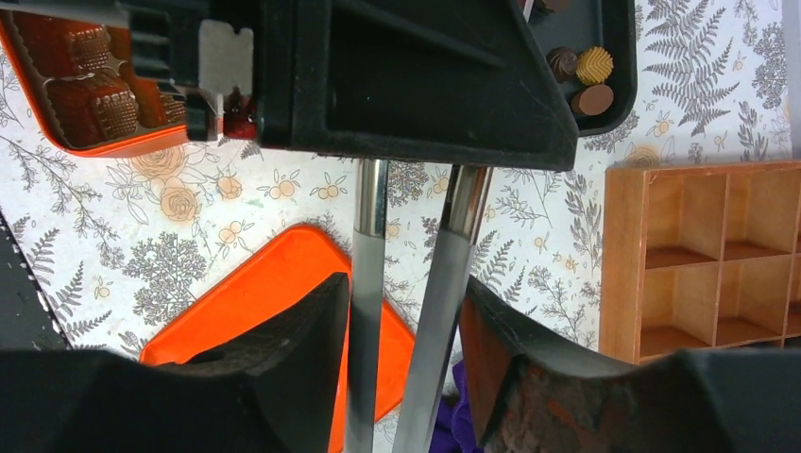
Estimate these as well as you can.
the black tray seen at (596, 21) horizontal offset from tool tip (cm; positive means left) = -17.1
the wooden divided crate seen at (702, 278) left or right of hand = right
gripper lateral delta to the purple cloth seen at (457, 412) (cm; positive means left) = -4.8
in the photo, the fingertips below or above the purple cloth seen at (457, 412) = above
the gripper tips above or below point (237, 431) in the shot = above
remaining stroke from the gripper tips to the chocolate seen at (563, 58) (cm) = 24.8
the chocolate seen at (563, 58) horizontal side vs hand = right
